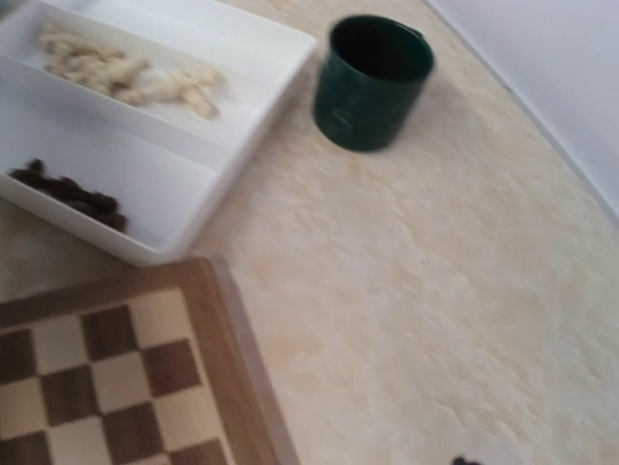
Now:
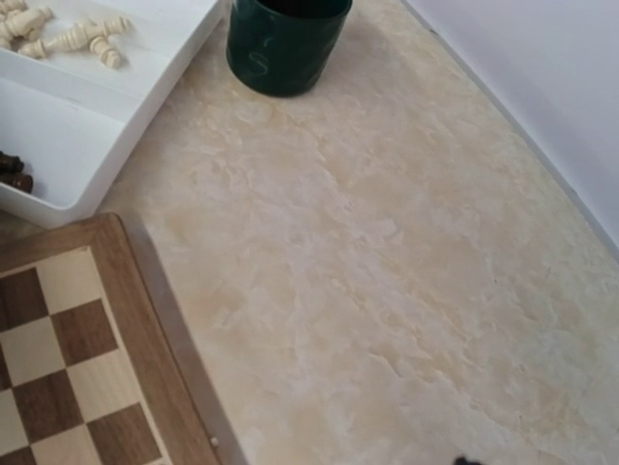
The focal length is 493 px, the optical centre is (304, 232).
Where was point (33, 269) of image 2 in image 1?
[125, 306]
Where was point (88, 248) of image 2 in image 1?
[178, 289]
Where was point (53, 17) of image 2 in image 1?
[148, 66]
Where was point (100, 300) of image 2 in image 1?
[187, 339]
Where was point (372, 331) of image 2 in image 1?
[441, 383]
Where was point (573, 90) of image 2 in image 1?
out of view
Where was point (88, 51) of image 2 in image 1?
[181, 100]
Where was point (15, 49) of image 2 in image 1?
[114, 96]
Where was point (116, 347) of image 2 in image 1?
[200, 384]
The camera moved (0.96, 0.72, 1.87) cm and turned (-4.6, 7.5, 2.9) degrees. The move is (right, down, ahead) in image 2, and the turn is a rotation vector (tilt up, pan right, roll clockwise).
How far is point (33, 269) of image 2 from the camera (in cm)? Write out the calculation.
In image 1: (125, 306)
Lens distortion: too large to triangulate
Depth ~ 25.6 cm
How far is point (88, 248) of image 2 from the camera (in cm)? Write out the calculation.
In image 1: (178, 289)
Lens distortion: too large to triangulate
Depth ~ 27.1 cm
